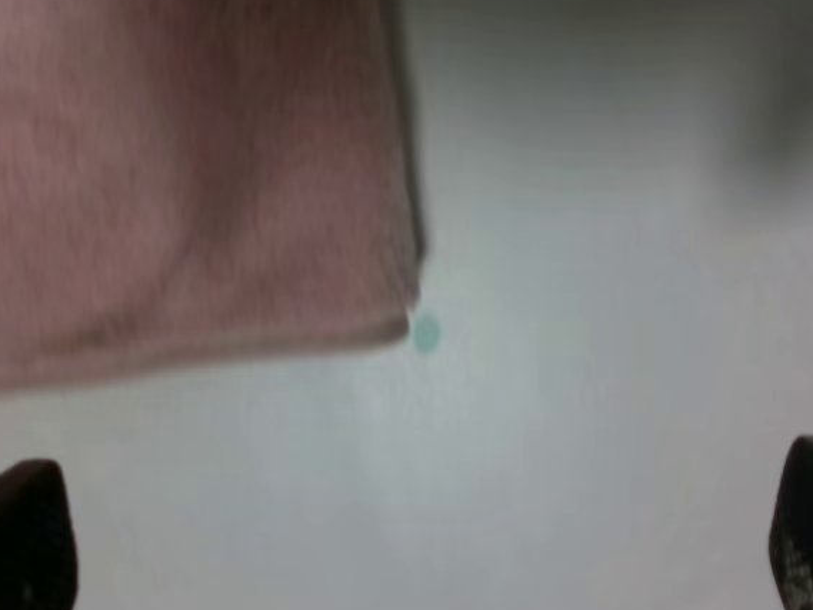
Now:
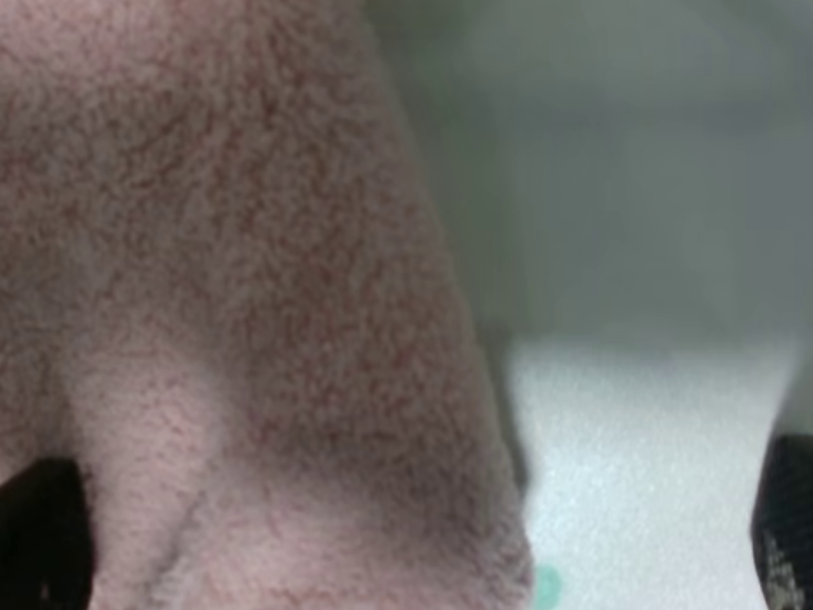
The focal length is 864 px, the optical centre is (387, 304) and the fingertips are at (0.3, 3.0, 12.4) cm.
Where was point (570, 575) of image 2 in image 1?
[450, 326]
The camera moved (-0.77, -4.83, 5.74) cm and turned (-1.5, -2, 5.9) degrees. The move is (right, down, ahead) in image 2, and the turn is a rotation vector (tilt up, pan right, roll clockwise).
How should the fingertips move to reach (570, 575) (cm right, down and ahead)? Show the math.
In image 1: (450, 326)
Lens distortion: small
With the camera's turn undone = (450, 326) rotated by (1.5, 2, -5.9) degrees = (481, 295)
Parallax in y = 295 - 575 = -280 px
Pixels from centre = 295 - 304 = -9 px
Depth = (focal length * move down - pixels from centre * move ahead) / parallax = (864 * (-4.83) - (-9) * 5.74) / (-280) = (-4173.12 - (-51.66)) / (-280) = -4121.46 / (-280) = 14.7 cm
Right of the camera = (x - centre x) * depth / focal length = (570 - 387) * 14.7 / 864 = 3.1 cm
Down from the camera = (y - centre y) * depth / focal length = (575 - 304) * 14.7 / 864 = 4.6 cm
Offset = (right, down, depth) - fingertips = (3.1, 4.6, 14.7) - (0.3, 3.0, 12.4) = (2.8, 1.6, 2.3) cm
If I closed now, would that point be between the fingertips? no
